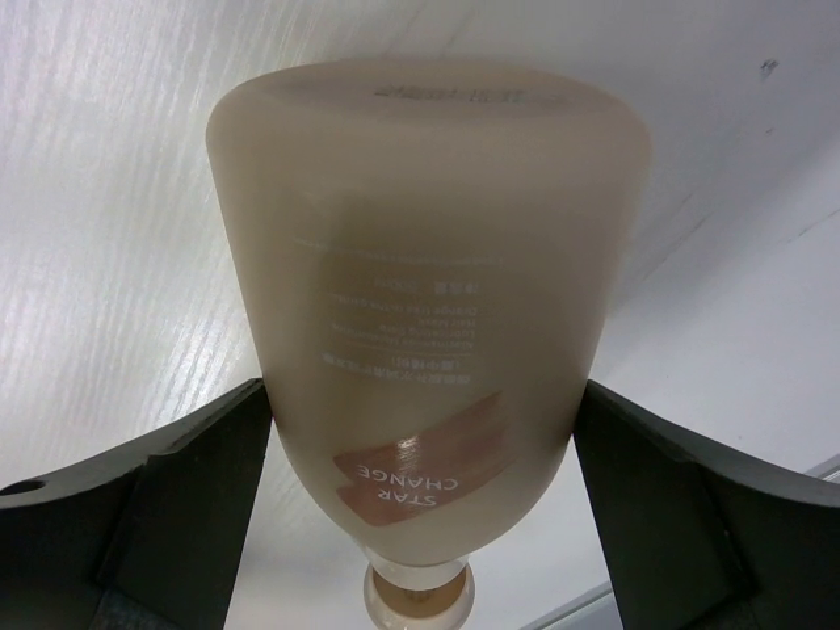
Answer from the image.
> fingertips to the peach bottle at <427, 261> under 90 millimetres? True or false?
True.
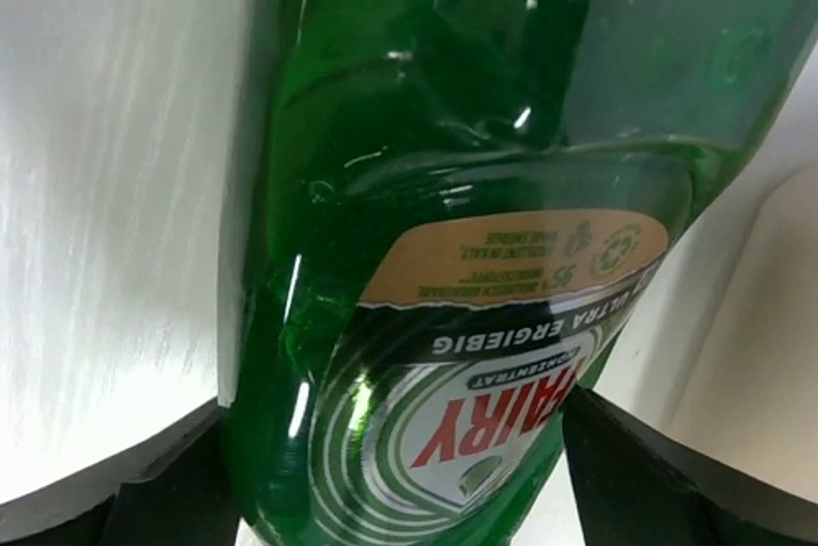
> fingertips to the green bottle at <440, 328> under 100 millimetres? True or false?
True.
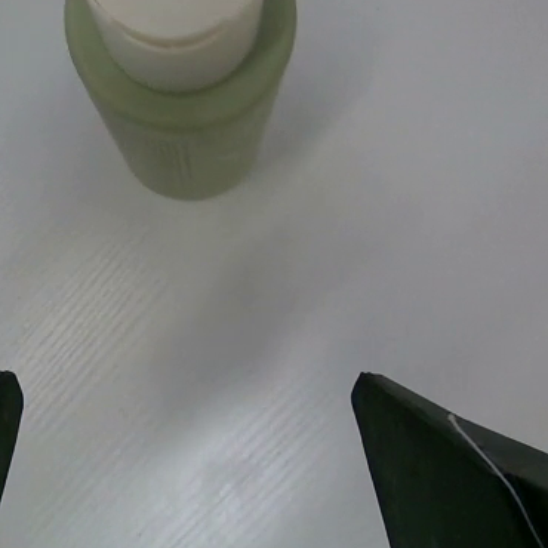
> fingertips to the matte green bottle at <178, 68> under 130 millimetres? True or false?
True.
